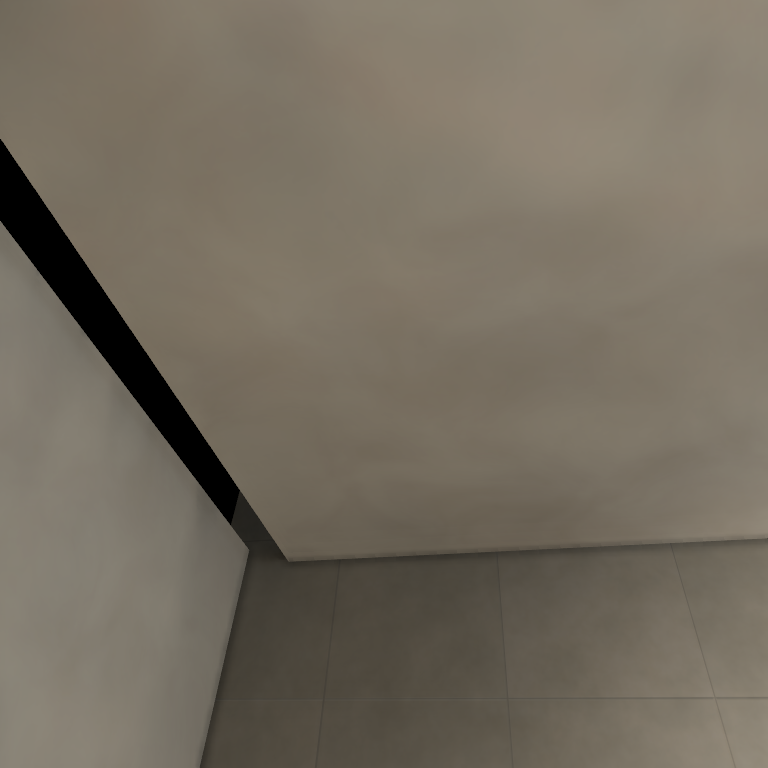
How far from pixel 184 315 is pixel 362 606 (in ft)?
4.204

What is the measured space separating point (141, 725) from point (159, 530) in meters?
0.530

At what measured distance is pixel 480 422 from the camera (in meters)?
1.712

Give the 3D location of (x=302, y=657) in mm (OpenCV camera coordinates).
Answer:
(-285, 955, 2128)

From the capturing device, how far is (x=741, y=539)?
2.084 m

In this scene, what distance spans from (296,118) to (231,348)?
63.5cm

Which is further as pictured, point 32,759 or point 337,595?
point 337,595

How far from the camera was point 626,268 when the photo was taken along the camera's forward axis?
4.295 feet

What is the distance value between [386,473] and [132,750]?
1024 millimetres

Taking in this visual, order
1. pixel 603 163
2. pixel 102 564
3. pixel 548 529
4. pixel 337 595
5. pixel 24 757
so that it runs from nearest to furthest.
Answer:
pixel 603 163, pixel 24 757, pixel 102 564, pixel 548 529, pixel 337 595

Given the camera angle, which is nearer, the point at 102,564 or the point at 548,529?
the point at 102,564

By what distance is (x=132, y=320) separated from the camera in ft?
4.935

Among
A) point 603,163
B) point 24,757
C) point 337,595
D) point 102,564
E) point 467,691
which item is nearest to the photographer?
point 603,163

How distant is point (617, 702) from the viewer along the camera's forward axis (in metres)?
1.832

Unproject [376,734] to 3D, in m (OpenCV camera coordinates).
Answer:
(-0.024, 1.100, 1.912)

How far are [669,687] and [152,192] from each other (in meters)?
1.952

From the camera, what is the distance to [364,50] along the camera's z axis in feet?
3.356

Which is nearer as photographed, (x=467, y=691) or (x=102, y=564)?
(x=102, y=564)

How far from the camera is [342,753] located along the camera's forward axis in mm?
1895

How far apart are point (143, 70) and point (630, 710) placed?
204.8cm

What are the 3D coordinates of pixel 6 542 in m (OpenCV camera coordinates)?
(-0.812, 0.341, 1.311)

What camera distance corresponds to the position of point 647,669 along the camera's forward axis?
1.875 m

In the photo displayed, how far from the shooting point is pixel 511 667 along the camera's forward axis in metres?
1.962
